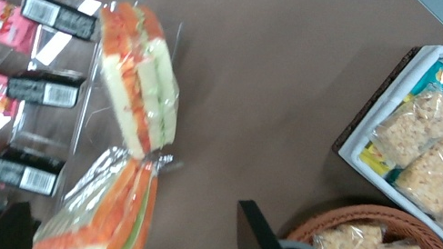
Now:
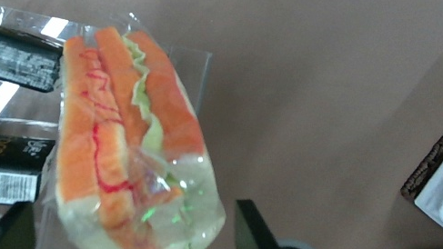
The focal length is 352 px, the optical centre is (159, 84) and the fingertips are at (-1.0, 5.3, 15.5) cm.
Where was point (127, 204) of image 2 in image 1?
[131, 64]
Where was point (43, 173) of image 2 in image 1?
[80, 89]
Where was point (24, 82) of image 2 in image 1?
[73, 33]
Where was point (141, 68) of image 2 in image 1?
[141, 18]
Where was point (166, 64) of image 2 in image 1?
[155, 17]
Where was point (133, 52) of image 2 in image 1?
[137, 12]
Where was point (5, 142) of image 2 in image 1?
[55, 74]
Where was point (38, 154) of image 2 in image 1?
[77, 81]
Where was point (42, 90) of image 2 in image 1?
[83, 38]
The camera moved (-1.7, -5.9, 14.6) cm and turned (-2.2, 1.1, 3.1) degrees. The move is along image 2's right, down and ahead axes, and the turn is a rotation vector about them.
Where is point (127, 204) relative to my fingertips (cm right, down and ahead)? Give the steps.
In image 1: (131, 64)
Lens distortion: small
With the camera's turn undone = (131, 64) rotated by (2.2, -1.1, -3.1) degrees = (123, 52)
Disparity in y = 52 - 204 = -152 px
Pixels from centre = 52 - 84 = -32 px
Depth = (focal length * move down - pixels from centre * move ahead) / disparity = (352 * (-5.9) - (-32) * 14.6) / (-152) = (-2076.8 - (-467.2)) / (-152) = -1609.6 / (-152) = 10.6 cm
Right of the camera = (x - centre x) * depth / focal length = (127 - 159) * 10.6 / 352 = -1.0 cm
Down from the camera = (y - centre y) * depth / focal length = (204 - 84) * 10.6 / 352 = 3.6 cm
From the fingertips = (right, down, depth) - fingertips = (-1.0, 3.6, 10.6) - (-1.0, 5.3, 15.5) = (0.0, -1.7, -4.9) cm
If I closed now, would that point be between the fingertips? no
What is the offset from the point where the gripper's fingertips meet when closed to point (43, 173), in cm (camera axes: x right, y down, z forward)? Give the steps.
In image 1: (80, 89)
Lens distortion: small
With the camera's turn undone = (80, 89) rotated by (2.2, -1.1, -3.1) degrees = (73, 80)
Disparity in y = 80 - 173 = -93 px
Pixels from centre = 80 - 84 = -4 px
Depth = (focal length * move down - pixels from centre * move ahead) / disparity = (352 * (-5.9) - (-4) * 14.6) / (-93) = (-2076.8 - (-58.4)) / (-93) = -2018.4 / (-93) = 21.7 cm
Right of the camera = (x - centre x) * depth / focal length = (43 - 159) * 21.7 / 352 = -7.2 cm
Down from the camera = (y - centre y) * depth / focal length = (173 - 84) * 21.7 / 352 = 5.5 cm
From the fingertips = (right, down, depth) - fingertips = (-7.2, 5.5, 21.7) - (-1.0, 5.3, 15.5) = (-6.2, 0.2, 6.2) cm
If I closed now, would that point be between the fingertips? no
